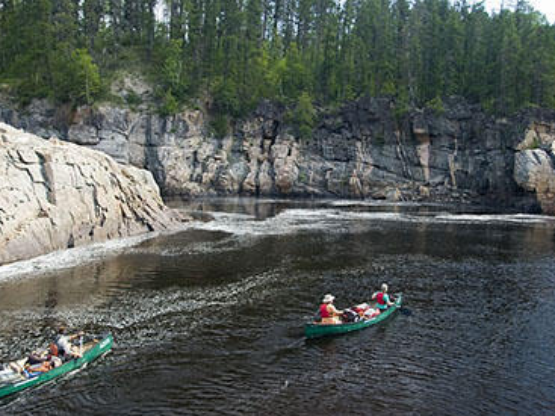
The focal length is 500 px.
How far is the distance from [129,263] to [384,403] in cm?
2338

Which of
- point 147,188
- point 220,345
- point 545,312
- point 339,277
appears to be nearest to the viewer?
point 220,345

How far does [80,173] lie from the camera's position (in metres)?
41.2

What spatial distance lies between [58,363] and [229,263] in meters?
18.6

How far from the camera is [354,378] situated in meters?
18.0

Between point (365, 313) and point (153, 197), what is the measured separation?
3352 cm

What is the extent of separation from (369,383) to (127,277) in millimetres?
18557

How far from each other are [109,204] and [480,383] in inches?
1382

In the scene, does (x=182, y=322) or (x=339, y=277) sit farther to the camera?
(x=339, y=277)

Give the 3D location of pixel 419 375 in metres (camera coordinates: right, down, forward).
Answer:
(5.15, 6.11, 18.25)

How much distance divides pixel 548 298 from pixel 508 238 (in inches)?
847

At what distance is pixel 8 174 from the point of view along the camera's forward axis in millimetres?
35286

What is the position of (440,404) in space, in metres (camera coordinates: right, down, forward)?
(5.20, 6.29, 16.06)

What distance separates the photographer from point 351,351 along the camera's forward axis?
20657mm

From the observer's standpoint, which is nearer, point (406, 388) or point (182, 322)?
point (406, 388)

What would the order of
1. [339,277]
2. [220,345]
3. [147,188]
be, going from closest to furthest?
[220,345] < [339,277] < [147,188]

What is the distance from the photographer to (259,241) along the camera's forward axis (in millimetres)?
44214

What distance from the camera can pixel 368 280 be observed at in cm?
3205

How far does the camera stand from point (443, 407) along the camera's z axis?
52.0 feet

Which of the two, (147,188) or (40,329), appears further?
(147,188)

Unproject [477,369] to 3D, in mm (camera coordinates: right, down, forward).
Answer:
(7431, 6049, 18810)

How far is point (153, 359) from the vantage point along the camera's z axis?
748 inches

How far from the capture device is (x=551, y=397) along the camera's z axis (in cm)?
1681
